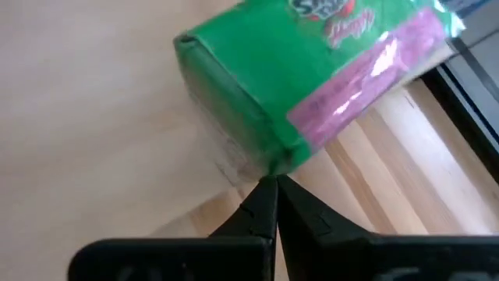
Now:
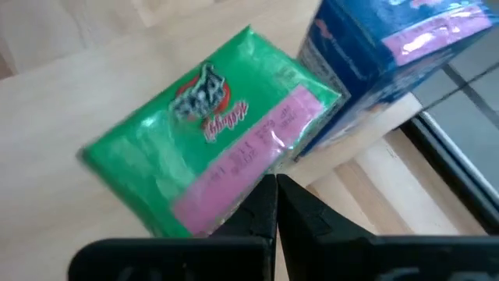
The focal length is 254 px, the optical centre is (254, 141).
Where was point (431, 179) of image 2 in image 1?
[450, 130]
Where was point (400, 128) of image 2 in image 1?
[421, 78]
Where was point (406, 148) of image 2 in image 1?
[427, 99]
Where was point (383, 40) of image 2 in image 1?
out of view
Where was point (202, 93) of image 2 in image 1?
out of view
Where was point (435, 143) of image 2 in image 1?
[458, 94]
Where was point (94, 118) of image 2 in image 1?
[107, 48]
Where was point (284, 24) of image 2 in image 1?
out of view
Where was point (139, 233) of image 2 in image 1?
[162, 169]
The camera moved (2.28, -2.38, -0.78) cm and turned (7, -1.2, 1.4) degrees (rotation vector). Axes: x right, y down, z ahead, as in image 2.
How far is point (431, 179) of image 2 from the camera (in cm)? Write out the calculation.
Same point in image 1: (450, 130)
Lens distortion: small
Corrected for the turn = (450, 130) rotated by (-7, 1.2, -1.4) degrees = (459, 156)
Shift in x = 459 - 431 = 28 px
Pixels from centre = 459 - 254 = 205 px
Depth = (focal length * move right - pixels from centre * move ahead) / shift = (254 * 2.28 - 205 * (-0.78)) / 28 = (579.12 - (-159.9)) / 28 = 739.02 / 28 = 26.4 cm
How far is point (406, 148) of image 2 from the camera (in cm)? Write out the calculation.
Same point in image 1: (427, 99)
Lens distortion: small
Corrected for the turn = (427, 99) rotated by (-7, 1.2, -1.4) degrees = (432, 126)
Shift in x = 432 - 406 = 26 px
Pixels from centre = 432 - 254 = 178 px
Depth = (focal length * move right - pixels from centre * move ahead) / shift = (254 * 2.28 - 178 * (-0.78)) / 26 = (579.12 - (-138.84)) / 26 = 717.96 / 26 = 27.6 cm
